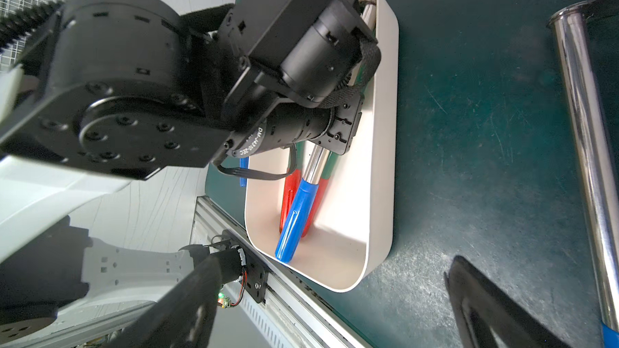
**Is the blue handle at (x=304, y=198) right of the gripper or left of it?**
left

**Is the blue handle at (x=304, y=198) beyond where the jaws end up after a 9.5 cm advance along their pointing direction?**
yep

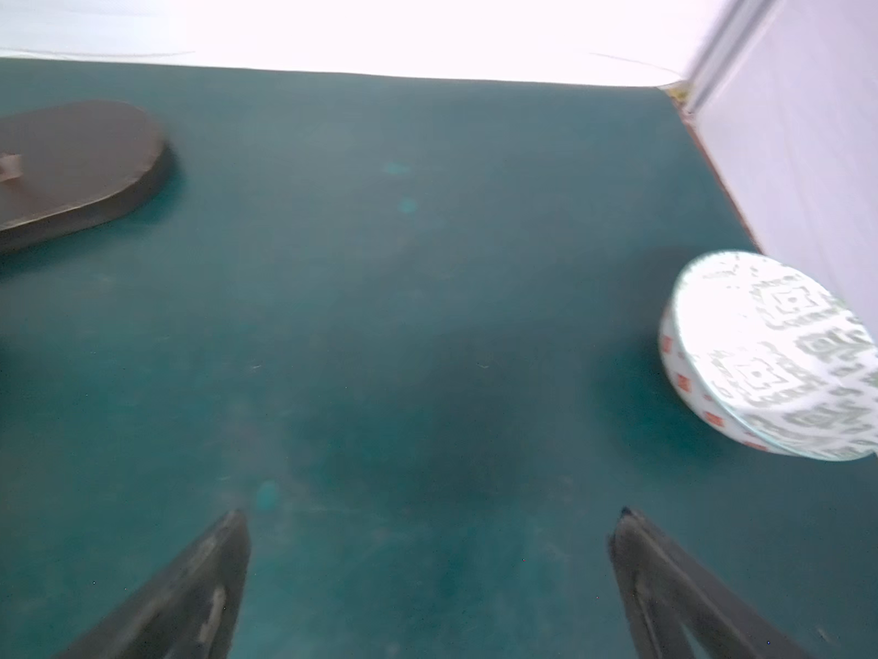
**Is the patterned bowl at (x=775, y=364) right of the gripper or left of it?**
right

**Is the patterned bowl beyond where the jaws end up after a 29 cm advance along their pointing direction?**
nope

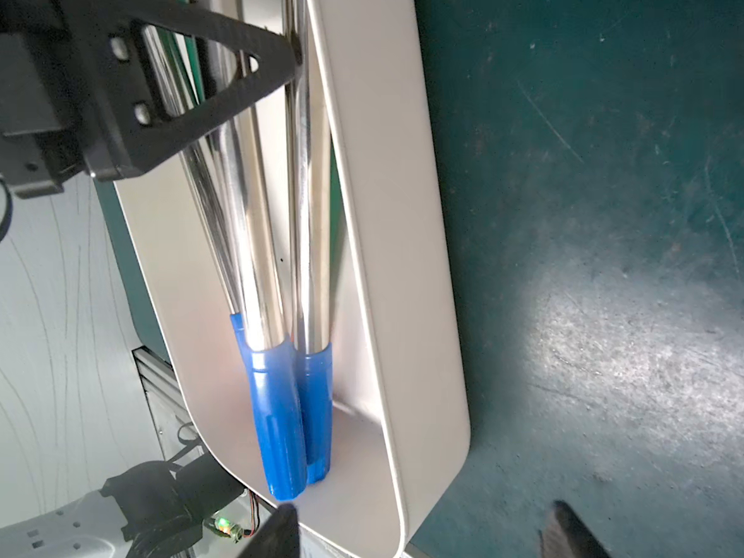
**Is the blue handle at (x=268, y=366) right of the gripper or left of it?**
left

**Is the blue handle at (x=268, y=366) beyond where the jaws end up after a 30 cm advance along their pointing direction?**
nope

